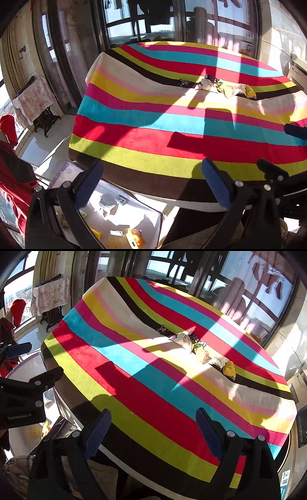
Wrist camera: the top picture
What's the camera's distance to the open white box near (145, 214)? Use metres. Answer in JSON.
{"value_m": 0.266}

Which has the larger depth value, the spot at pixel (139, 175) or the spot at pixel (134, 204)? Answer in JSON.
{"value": "spot at pixel (134, 204)"}

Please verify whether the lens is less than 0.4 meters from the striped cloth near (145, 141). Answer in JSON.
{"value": true}

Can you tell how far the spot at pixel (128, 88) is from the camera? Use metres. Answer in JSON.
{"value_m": 0.404}

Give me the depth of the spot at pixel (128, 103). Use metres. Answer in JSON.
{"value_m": 0.384}

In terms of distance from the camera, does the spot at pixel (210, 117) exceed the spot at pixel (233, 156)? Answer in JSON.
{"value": true}

